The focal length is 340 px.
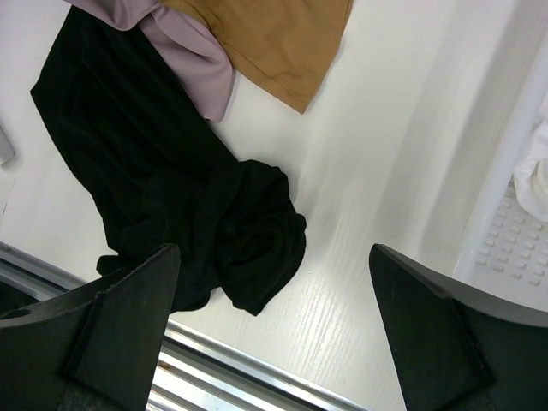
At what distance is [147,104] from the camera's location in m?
0.35

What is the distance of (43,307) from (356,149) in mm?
302

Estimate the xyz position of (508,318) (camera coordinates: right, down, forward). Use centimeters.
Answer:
(4.8, 2.3, 6.9)

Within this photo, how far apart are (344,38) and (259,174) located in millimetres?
166

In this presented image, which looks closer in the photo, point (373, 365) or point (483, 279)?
point (483, 279)

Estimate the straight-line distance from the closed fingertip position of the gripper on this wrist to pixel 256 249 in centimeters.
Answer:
16.1

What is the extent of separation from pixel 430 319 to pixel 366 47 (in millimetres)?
314

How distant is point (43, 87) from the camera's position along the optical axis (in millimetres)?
407

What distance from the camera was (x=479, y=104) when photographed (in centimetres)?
31.5

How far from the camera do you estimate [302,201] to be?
13.70 inches

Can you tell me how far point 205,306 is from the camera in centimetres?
37.0

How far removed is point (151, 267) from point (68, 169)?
1.195ft

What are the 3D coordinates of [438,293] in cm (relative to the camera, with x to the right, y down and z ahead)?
(4.4, 2.3, 9.1)

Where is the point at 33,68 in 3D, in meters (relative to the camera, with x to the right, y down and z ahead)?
(-0.308, -0.179, 0.419)

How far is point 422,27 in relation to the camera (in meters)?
0.33

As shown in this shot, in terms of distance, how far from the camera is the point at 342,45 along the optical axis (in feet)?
1.12

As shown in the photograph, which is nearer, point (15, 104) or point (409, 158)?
point (409, 158)

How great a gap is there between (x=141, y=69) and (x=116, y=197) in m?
0.14

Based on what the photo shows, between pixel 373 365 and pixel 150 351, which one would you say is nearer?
pixel 150 351

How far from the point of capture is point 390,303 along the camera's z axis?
0.13 m

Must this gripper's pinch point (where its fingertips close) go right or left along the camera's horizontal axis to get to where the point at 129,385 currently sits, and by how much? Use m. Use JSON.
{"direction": "left", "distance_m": 0.043}

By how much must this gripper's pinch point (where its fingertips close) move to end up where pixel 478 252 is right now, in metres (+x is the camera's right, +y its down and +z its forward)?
(0.135, 0.009, 0.071)

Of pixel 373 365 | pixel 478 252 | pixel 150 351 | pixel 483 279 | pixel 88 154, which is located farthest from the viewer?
pixel 88 154

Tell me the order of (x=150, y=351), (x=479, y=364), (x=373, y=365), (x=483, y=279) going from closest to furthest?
(x=479, y=364) < (x=150, y=351) < (x=483, y=279) < (x=373, y=365)

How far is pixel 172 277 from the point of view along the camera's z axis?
14.2 cm

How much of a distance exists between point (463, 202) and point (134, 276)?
1.010 ft

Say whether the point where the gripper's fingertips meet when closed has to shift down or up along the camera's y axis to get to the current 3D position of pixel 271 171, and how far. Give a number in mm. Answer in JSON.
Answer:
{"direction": "up", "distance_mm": 56}
